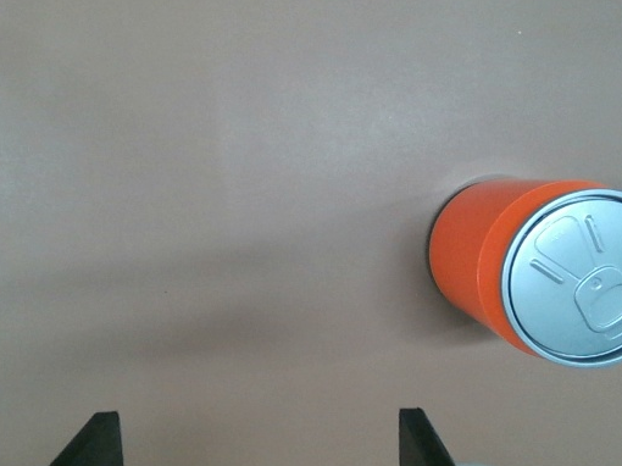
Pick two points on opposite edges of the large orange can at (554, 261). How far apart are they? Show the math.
Real size: about 16.7 cm
Edge pixels: (552, 359), (556, 180)
Size in pixels = sqrt((556 - 552)^2 + (359 - 180)^2) = 179 px
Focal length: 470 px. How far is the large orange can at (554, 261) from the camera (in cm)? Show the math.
Distance = focal length * real size / size in pixels = 470 * 16.7 / 179 = 43.8 cm
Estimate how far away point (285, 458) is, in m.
0.668
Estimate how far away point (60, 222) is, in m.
0.621
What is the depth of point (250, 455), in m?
0.668
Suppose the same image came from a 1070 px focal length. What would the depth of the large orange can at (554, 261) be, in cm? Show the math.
Distance = focal length * real size / size in pixels = 1070 * 16.7 / 179 = 99.8 cm
